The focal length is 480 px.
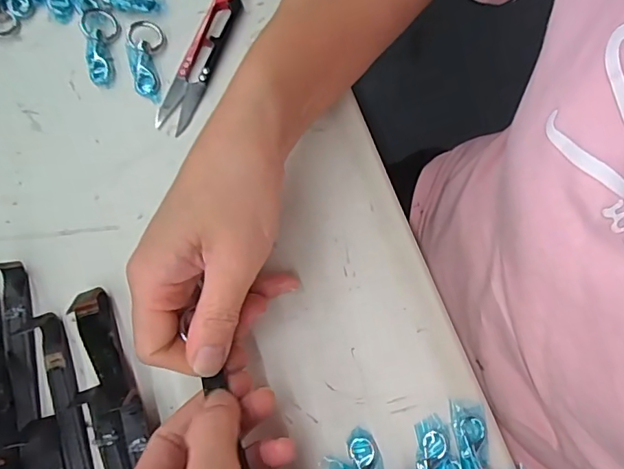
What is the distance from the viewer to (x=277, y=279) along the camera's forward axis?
269mm

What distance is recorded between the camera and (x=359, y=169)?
0.304 metres

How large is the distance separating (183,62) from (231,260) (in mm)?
175

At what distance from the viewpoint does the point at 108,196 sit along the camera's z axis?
31.6 cm

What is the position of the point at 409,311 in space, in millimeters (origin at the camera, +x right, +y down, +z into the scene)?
(56, 45, 269)

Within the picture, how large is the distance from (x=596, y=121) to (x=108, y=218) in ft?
0.903

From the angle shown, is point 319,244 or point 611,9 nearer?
point 611,9

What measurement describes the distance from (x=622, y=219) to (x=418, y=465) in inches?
6.25

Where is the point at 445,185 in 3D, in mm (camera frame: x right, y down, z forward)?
(116, -42, 407)

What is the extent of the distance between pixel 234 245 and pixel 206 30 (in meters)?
0.187

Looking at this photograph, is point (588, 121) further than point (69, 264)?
No

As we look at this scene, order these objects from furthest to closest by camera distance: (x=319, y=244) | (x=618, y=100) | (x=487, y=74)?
(x=487, y=74)
(x=319, y=244)
(x=618, y=100)

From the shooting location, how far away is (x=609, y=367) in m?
0.221

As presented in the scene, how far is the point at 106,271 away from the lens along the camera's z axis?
11.73 inches

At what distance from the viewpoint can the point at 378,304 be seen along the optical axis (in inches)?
10.75

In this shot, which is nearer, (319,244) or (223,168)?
(223,168)

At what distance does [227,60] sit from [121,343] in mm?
191

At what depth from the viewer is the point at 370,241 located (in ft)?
0.933

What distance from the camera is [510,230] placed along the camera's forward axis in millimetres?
274

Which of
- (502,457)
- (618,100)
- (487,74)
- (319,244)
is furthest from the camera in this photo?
(487,74)

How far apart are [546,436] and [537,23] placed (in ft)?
1.096

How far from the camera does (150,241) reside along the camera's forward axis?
0.732 feet

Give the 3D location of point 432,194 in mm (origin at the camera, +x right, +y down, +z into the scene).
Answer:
(108, -35, 421)
